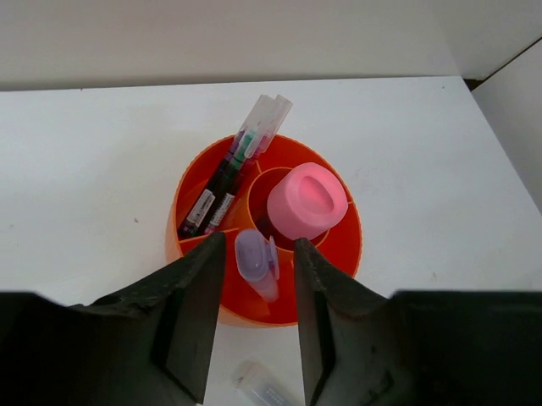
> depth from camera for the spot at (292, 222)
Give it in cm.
Depth: 19.6 centimetres.
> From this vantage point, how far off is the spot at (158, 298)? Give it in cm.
It's 7.7 centimetres away.
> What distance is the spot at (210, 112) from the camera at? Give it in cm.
Depth: 37.3 centimetres.
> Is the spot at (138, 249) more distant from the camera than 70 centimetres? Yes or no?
No
